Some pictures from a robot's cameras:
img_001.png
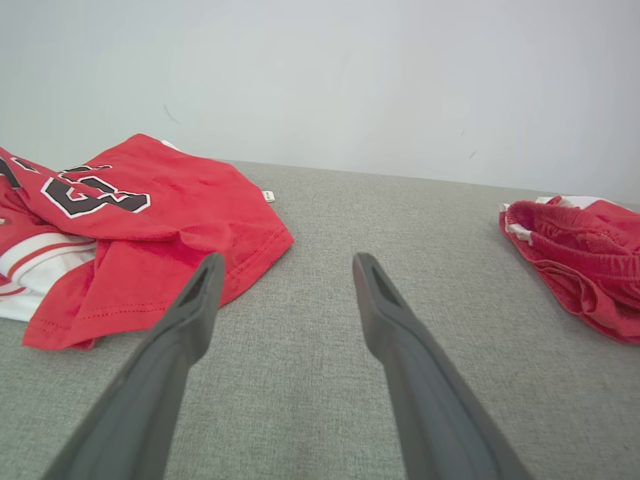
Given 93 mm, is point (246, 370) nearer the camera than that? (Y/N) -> N.
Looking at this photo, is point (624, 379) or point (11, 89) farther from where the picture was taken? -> Point (11, 89).
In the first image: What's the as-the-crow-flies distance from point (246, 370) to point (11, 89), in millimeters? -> 718 mm.
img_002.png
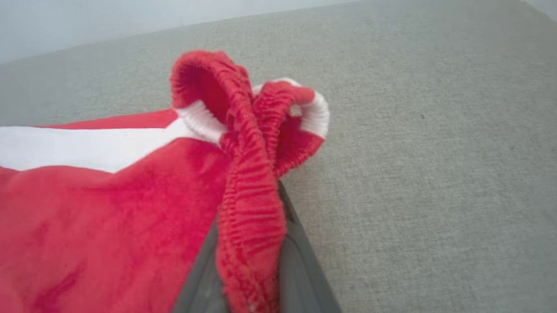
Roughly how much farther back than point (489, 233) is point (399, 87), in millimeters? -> 56 mm.
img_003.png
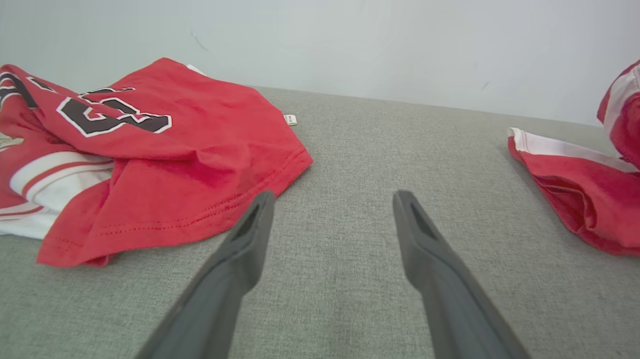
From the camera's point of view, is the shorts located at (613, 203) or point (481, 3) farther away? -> Point (481, 3).
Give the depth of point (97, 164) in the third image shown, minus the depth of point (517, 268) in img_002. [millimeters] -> 84 mm.
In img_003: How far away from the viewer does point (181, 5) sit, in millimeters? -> 524 mm.
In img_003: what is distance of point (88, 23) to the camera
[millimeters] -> 548 mm.
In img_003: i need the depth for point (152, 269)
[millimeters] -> 178 mm.
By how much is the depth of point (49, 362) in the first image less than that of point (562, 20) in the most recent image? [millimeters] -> 333 mm.
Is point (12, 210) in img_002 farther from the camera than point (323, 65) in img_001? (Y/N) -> N.
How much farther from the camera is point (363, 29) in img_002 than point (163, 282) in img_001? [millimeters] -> 31 mm.
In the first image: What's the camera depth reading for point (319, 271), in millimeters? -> 248 mm.
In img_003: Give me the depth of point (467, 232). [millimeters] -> 211 mm.
